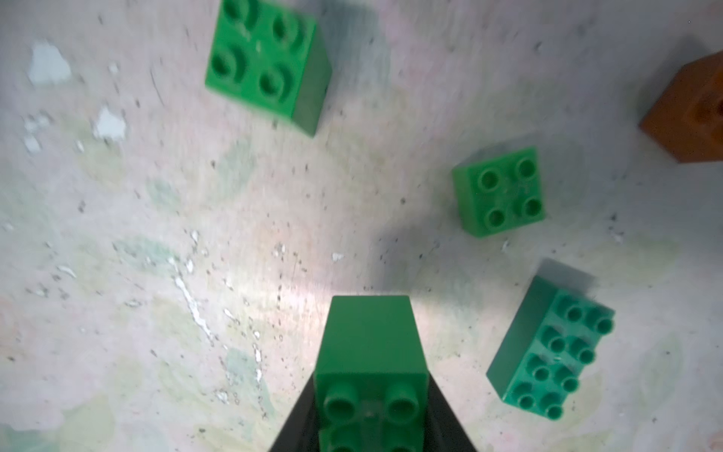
Determine the distance from the square green brick at pixel <369, 340> to point <663, 330>. Give it in centimetres. Roughly is fine. Don't use digits.

Eighteen centimetres.

I want to know how far point <611, 72> is from point <240, 93>. Give it in centimetres. Roughly is fine. Don't use digits.

Seventeen centimetres.

Quick one: how much further out is point <663, 330> than the square green brick at pixel <369, 340>? Give it in centimetres. Roughly is fine. Don't use digits.

Seven centimetres.

